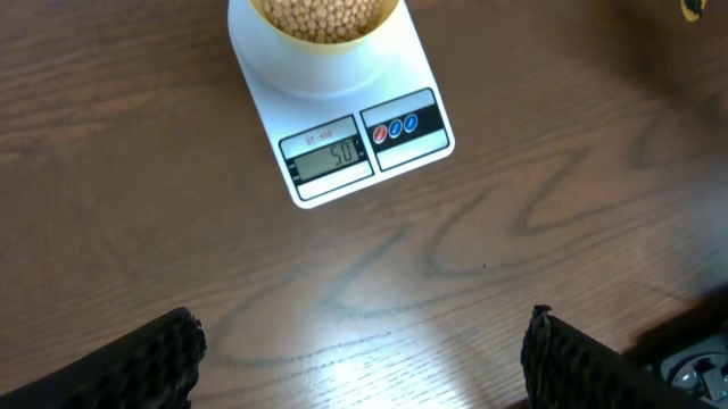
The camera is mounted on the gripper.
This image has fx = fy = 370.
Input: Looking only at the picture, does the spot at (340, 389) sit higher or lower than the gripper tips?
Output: Lower
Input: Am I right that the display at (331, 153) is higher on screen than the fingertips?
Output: Yes
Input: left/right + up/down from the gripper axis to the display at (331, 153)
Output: 2.9 centimeters left / 2.7 centimeters down
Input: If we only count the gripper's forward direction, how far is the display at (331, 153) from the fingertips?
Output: Around 23.0 centimeters
